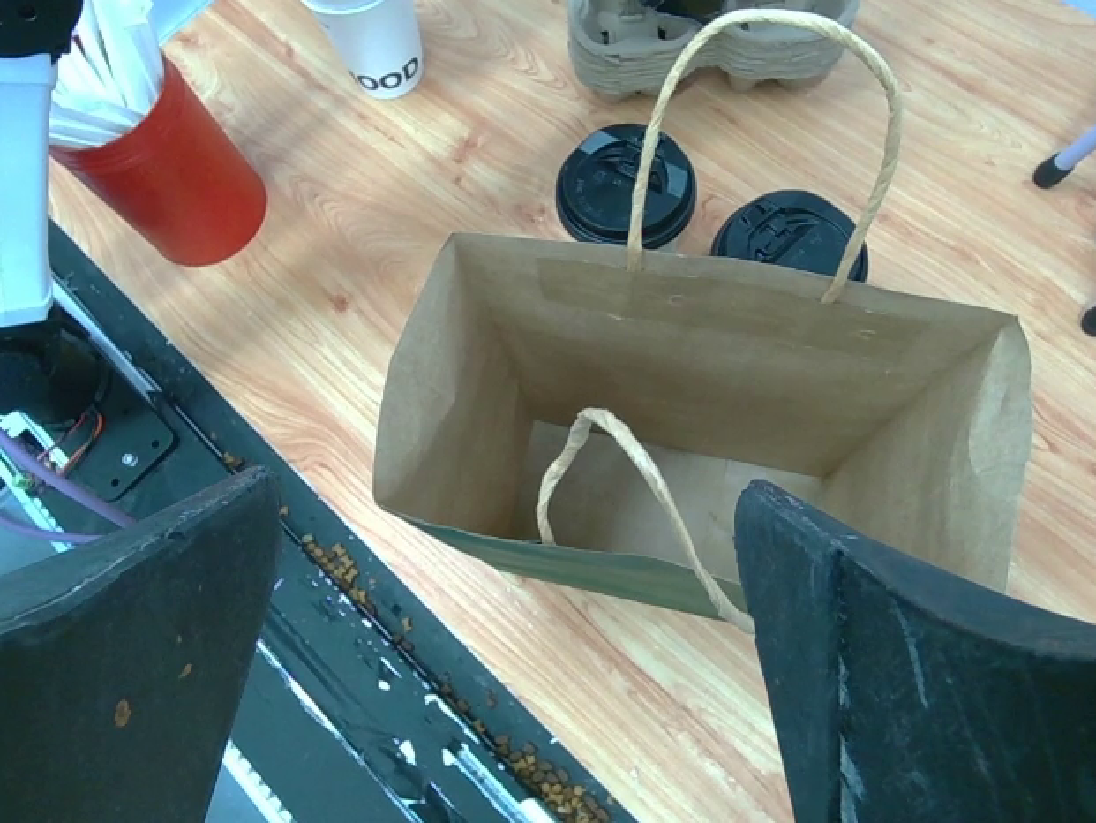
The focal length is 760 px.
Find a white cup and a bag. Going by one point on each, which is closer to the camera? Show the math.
White cup: at (364, 11), depth: about 56.2 cm
Bag: at (800, 380), depth: about 35.7 cm
Compare the depths: 35.7 < 56.2
Answer: bag
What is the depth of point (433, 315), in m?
0.302
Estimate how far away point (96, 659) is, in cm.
8.8
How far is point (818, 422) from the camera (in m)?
0.409
